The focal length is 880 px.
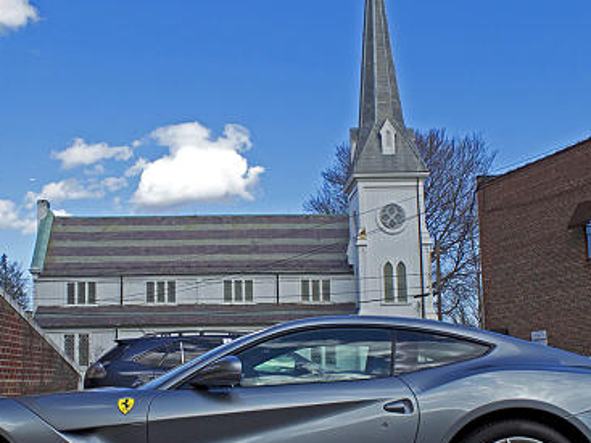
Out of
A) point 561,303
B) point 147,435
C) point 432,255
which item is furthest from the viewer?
point 432,255

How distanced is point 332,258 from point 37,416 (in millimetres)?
56219

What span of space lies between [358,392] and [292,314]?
175 feet

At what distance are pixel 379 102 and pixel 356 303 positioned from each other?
13.4 meters

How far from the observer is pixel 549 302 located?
2957 centimetres

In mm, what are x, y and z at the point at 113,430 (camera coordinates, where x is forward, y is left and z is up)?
(4284, 894, -1029)

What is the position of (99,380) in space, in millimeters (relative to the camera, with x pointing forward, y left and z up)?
(11583, 2608, -2116)

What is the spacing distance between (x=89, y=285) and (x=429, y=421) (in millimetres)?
57351

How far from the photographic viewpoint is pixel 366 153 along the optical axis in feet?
186

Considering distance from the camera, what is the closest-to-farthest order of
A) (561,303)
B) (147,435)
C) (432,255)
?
(147,435) < (561,303) < (432,255)

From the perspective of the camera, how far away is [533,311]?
30433 mm

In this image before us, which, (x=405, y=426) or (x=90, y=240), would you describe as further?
(x=90, y=240)

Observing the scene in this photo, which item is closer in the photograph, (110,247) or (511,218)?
(511,218)

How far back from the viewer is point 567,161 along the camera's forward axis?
94.3 feet

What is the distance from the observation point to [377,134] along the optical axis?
190 ft

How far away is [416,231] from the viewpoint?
55993mm

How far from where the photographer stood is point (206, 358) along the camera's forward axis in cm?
455

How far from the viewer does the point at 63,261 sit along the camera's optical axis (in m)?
60.1

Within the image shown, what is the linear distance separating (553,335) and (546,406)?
86.1ft

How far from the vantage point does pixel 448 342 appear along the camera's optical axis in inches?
186

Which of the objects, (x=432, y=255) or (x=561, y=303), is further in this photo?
(x=432, y=255)

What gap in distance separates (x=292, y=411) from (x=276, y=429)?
4.7 inches

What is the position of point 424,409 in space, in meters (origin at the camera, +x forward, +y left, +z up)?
(4.34, -0.63, -0.93)
